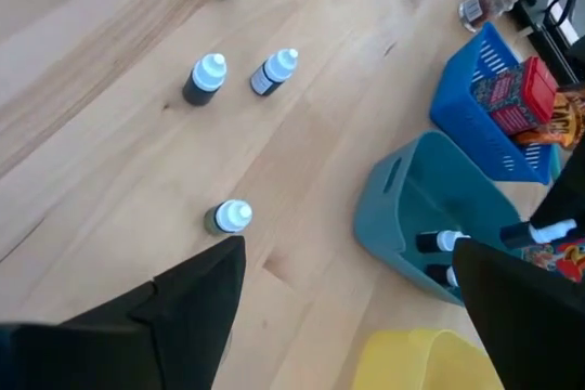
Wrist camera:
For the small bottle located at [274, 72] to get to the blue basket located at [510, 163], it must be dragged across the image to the right.
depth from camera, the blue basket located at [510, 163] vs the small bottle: farther
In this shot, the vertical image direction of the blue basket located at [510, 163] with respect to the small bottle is down.
